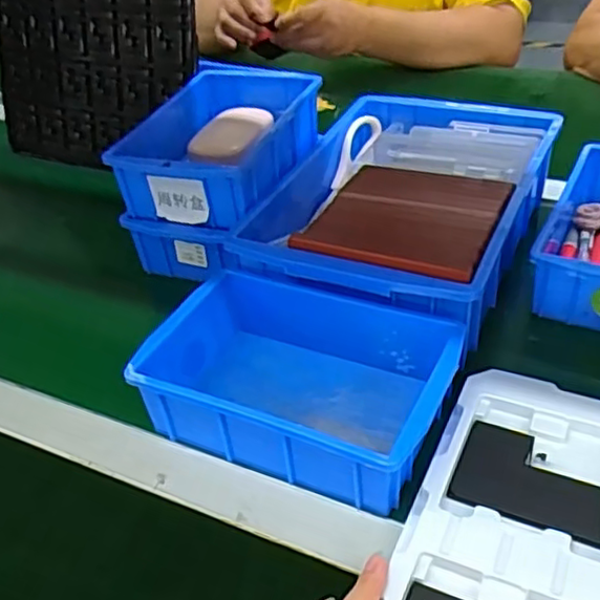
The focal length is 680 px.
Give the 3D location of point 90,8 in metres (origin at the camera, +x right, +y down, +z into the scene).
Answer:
(-0.251, -0.348, 0.833)

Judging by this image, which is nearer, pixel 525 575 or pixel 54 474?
pixel 525 575

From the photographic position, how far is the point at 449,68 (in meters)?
1.01

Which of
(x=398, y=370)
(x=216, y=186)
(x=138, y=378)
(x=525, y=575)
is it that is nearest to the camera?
(x=525, y=575)

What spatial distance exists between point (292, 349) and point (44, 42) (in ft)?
1.90

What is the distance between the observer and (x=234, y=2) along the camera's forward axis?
97.7 centimetres

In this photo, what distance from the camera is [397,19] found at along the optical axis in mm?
961

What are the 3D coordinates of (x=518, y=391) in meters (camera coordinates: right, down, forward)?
(0.152, 0.064, 0.470)

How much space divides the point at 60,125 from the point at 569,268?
67.0 cm

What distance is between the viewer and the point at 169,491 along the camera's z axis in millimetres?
454

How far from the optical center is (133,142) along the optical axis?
63.2 centimetres

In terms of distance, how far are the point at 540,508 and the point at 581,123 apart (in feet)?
1.92

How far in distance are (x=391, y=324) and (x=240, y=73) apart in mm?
368

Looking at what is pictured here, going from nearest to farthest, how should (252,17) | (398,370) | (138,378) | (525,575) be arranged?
(525,575) → (138,378) → (398,370) → (252,17)

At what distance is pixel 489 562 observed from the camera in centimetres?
36.8

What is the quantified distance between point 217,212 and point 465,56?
1.913 ft

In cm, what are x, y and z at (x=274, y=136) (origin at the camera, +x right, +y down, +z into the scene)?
(-2.3, -14.7, 62.1)

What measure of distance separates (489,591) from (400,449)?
0.291 feet

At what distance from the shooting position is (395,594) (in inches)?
14.11

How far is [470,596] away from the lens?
361 mm

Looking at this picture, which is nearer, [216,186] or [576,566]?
[576,566]

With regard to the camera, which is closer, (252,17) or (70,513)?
(70,513)

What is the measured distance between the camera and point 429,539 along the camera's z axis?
383mm
